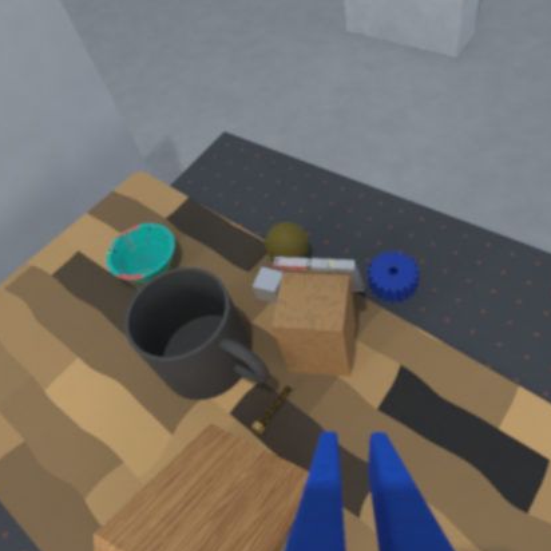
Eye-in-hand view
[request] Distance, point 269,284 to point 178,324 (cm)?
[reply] Approximately 9.2 cm.
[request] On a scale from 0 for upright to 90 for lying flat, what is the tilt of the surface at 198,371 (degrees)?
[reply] Approximately 0°.
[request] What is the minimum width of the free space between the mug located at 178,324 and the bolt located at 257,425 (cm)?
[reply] Approximately 1.9 cm.
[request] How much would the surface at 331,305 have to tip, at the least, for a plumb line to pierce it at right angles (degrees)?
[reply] Approximately 0°.
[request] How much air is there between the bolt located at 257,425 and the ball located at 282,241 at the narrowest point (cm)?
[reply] Approximately 11.7 cm.
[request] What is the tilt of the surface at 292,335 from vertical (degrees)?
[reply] Approximately 1°.
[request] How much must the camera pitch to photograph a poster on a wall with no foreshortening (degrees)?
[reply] Approximately 55°.
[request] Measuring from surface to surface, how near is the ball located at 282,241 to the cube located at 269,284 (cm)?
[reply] Approximately 1.1 cm.
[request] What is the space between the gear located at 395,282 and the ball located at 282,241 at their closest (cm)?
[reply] Approximately 6.2 cm.
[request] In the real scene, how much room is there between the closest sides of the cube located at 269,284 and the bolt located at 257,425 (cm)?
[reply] Approximately 8.3 cm.
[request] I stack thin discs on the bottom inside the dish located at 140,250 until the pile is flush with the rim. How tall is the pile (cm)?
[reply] Approximately 1.9 cm.
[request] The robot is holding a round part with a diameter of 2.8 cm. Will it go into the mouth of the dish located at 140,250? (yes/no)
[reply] Yes.
